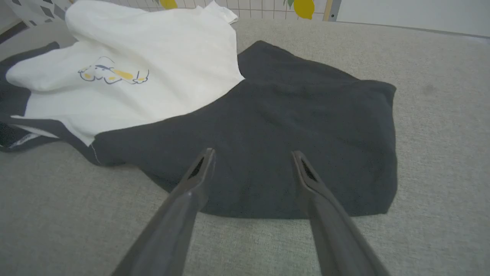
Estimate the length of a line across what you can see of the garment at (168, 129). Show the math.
Actual size ~ 34.2 cm
Edges: (43, 129), (394, 129)
Size in the image = 394 - 43 = 351 px
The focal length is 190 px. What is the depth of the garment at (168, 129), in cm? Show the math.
Depth = focal length * actual size / size in the image = 190 * 34.2 / 351 = 18.5 cm
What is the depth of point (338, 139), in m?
0.167
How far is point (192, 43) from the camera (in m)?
0.278
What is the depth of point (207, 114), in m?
0.193
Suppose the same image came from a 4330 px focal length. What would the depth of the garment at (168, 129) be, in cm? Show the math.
Depth = focal length * actual size / size in the image = 4330 * 34.2 / 351 = 421.9 cm
